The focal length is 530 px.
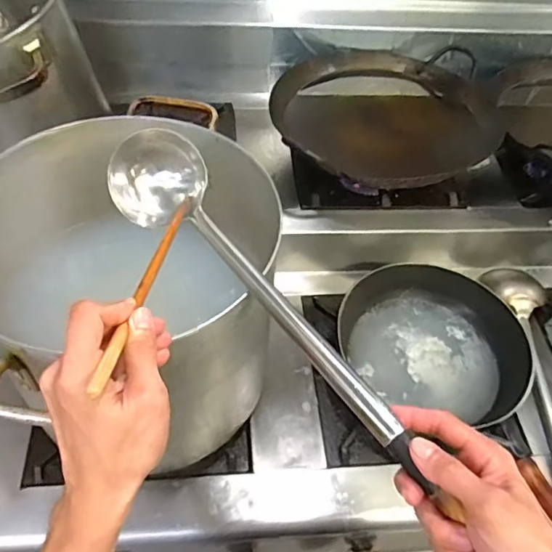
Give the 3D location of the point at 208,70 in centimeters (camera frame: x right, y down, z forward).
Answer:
(-14.9, -45.3, 115.9)

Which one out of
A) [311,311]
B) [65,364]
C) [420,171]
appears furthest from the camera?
[420,171]

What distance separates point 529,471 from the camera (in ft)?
1.956

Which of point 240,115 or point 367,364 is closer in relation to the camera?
point 367,364

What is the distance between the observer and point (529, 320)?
88.2 centimetres

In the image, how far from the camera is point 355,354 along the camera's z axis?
0.816m

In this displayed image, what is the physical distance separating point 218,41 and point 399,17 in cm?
37.4

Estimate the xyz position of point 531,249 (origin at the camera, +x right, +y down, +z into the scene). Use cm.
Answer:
(51.2, -5.3, 105.8)

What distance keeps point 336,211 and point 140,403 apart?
63.8 cm

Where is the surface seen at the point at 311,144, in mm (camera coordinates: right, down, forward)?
(73, -265, 1066)

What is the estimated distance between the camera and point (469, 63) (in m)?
1.042

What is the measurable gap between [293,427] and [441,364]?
0.246m

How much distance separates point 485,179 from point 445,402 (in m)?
0.437

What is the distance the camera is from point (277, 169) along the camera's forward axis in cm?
95.8

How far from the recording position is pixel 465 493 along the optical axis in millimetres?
331

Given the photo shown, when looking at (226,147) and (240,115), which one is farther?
(240,115)

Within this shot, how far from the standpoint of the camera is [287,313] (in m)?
0.456

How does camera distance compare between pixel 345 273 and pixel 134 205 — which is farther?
pixel 345 273

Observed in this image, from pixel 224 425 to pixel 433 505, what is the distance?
1.138ft

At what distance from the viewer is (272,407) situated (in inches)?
30.69

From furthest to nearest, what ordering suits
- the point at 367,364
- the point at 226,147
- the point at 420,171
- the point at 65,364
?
the point at 420,171 → the point at 367,364 → the point at 226,147 → the point at 65,364

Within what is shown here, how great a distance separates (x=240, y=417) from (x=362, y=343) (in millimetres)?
248

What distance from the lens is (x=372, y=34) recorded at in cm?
103.8
